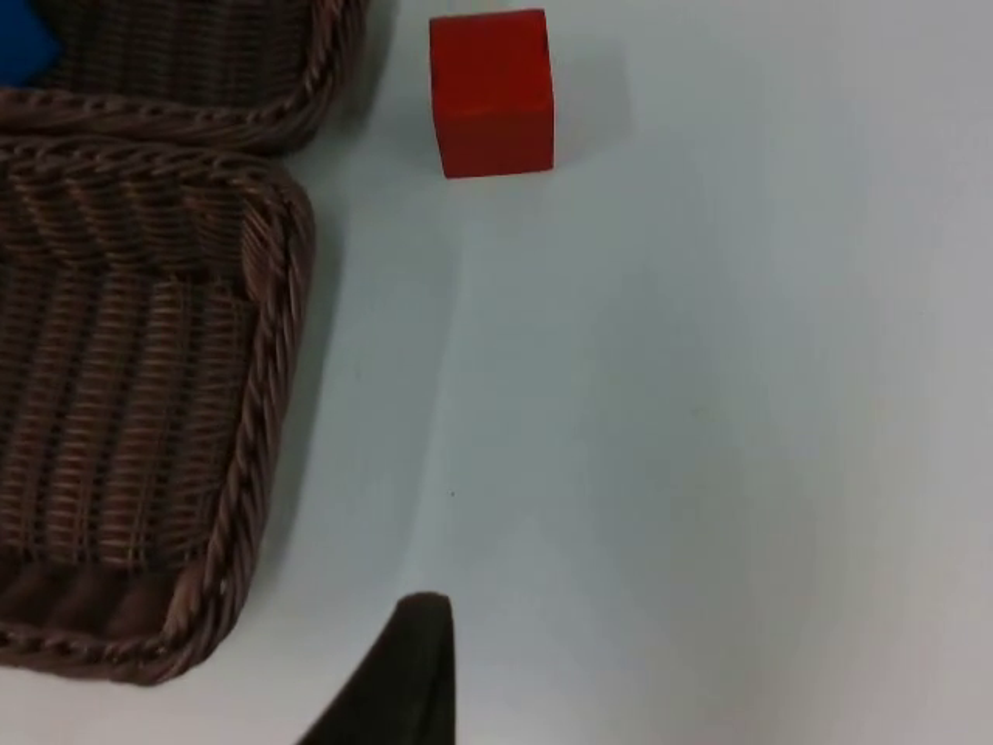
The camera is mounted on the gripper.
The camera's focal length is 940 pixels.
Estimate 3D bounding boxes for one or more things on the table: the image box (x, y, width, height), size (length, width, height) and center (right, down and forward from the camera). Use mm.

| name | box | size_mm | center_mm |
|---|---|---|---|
| red cube | [430, 9, 124, 169] | [51, 48, 50] | [-1, -118, 417] |

